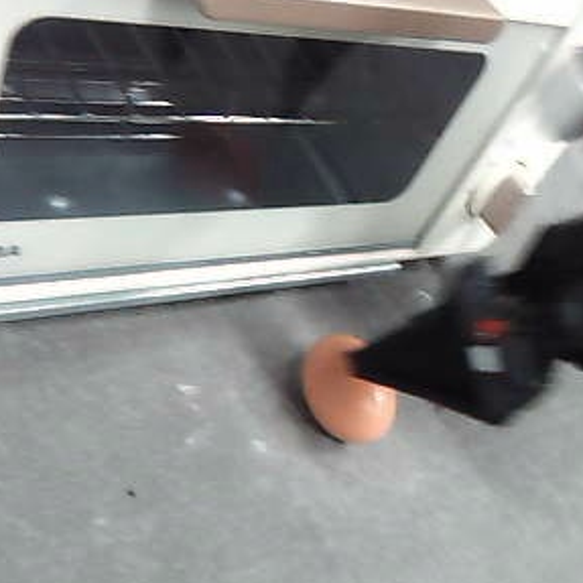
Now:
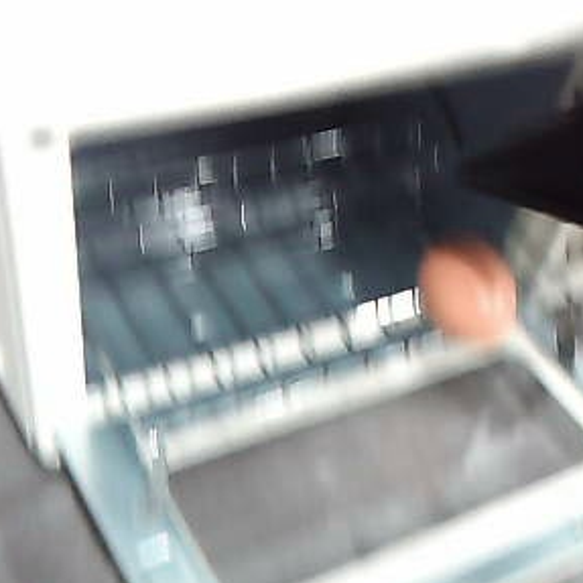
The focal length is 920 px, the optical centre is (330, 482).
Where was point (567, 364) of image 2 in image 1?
hidden
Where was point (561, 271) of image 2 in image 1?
[456, 216]
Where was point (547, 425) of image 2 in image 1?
hidden
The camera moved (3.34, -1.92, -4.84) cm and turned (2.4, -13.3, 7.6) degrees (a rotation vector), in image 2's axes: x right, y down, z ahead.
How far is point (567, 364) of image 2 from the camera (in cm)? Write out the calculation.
Same point in image 1: hidden, so can't triangulate
Estimated depth ~ 58.0 cm
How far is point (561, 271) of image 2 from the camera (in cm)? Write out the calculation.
Same point in image 1: (456, 216)
Lens distortion: small
Corrected for the turn = (456, 216) rotated by (-2.4, 13.3, -7.6) degrees = (645, 214)
Shift in x = 645 - 561 = 84 px
Pixels from centre = 645 - 330 = 315 px
Depth = (focal length * move right - pixels from centre * move ahead) / shift = (920 * 3.34 - 315 * (-4.84)) / 84 = (3072.8 - (-1524.6)) / 84 = 4597.4 / 84 = 54.7 cm
